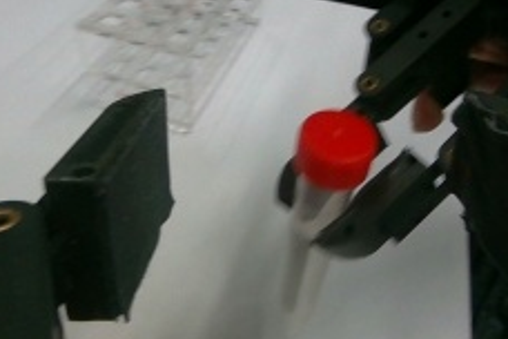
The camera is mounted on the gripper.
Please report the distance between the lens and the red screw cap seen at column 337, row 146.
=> The camera is 12.9 cm from the red screw cap seen at column 337, row 146.
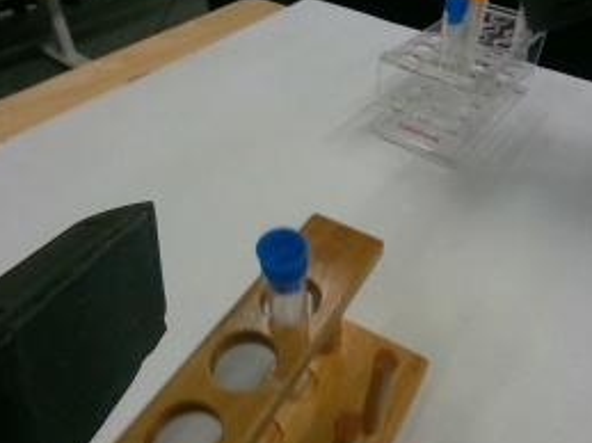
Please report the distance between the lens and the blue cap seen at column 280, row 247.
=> The camera is 16.1 cm from the blue cap seen at column 280, row 247.
